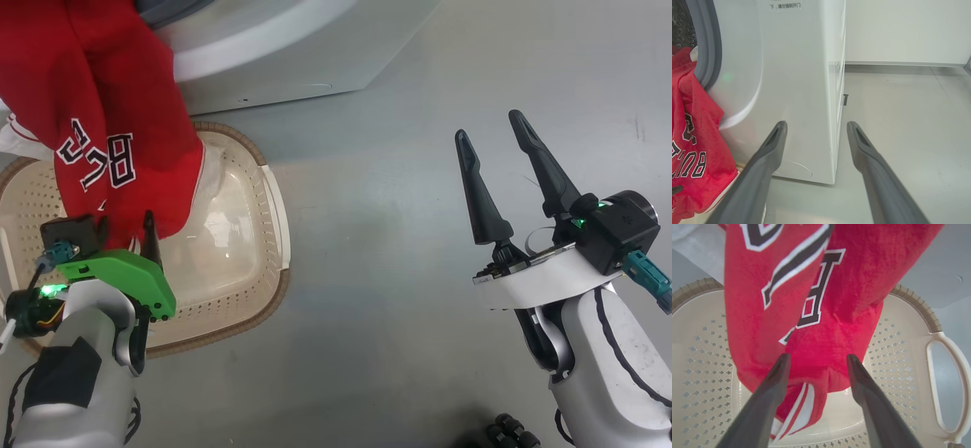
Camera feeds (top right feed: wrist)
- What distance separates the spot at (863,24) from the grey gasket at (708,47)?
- ~67.1 cm
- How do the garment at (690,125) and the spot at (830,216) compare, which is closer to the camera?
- The garment at (690,125) is nearer the lens.
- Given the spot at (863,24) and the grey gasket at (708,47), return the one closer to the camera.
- It looks like the grey gasket at (708,47) is nearer.
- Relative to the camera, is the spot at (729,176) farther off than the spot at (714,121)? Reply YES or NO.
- YES.
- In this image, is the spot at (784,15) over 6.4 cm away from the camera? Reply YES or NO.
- YES.
